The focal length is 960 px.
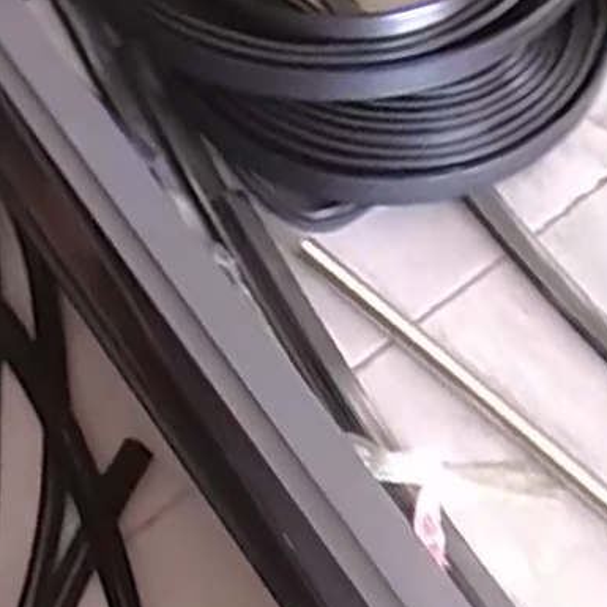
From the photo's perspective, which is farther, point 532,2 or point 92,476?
point 532,2

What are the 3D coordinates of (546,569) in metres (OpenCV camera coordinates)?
(0.182, 0.199, 0.739)

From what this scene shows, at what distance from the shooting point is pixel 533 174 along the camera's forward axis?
844 millimetres

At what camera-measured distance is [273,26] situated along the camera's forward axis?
0.771m

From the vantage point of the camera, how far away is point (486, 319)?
81.5cm

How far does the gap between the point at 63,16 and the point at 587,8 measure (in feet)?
1.567

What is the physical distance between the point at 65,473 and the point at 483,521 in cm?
31.5

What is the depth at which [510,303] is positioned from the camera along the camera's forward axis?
819mm

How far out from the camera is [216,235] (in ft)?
2.692

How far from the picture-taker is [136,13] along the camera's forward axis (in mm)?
806

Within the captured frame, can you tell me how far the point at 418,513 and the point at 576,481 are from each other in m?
0.139

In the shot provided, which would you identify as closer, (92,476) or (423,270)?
(92,476)

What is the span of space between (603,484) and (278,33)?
0.445 m

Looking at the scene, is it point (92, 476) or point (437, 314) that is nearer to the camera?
point (92, 476)

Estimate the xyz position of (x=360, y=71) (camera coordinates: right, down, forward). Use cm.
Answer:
(4.7, -19.1, 78.3)

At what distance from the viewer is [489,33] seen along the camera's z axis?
0.814m

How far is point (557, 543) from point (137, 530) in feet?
1.044

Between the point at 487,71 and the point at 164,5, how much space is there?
281mm

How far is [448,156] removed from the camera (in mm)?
808

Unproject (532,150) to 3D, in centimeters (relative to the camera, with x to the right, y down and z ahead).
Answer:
(19.9, -13.3, 83.0)

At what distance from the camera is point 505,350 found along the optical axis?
2.657 feet
